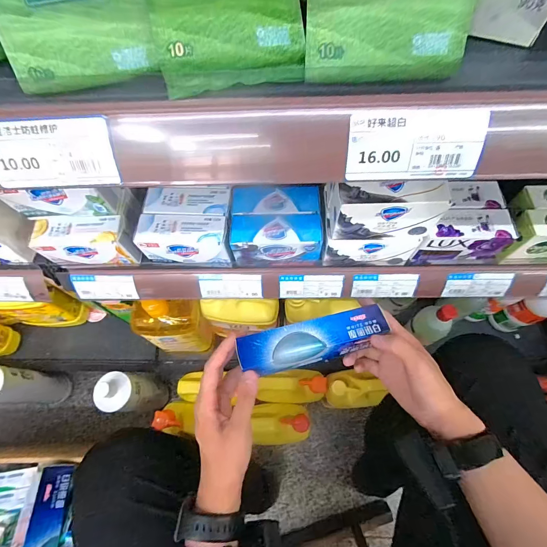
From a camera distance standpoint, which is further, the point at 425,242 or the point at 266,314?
the point at 266,314

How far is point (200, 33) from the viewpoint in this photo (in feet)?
0.548

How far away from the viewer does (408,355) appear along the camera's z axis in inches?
13.61

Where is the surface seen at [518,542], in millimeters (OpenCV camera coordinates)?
(227, 250, 296)

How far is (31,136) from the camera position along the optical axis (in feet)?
0.635

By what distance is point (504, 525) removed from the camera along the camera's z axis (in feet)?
1.005

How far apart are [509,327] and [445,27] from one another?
812 millimetres

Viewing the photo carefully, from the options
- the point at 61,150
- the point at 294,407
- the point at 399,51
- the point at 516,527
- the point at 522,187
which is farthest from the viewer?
the point at 294,407

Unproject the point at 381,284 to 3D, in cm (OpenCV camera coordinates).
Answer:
(13.5, 1.3, 40.0)

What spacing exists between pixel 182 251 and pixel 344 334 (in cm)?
21.2

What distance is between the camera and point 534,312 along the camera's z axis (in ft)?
2.181

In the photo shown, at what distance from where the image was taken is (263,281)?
405 millimetres

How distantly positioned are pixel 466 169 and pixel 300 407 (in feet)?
1.904

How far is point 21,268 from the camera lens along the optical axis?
1.334 ft

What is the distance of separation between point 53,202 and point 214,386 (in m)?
0.261

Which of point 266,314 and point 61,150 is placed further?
point 266,314

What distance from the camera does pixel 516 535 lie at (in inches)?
11.76

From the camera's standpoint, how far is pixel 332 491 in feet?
2.485

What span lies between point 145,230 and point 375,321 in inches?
11.34

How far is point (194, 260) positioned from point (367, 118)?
0.876ft

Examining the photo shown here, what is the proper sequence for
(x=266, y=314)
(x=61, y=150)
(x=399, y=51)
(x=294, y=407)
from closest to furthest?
(x=399, y=51) → (x=61, y=150) → (x=266, y=314) → (x=294, y=407)

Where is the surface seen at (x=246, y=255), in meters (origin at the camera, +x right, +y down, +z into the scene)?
(-0.031, -0.021, 0.368)

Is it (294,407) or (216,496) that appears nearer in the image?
(216,496)
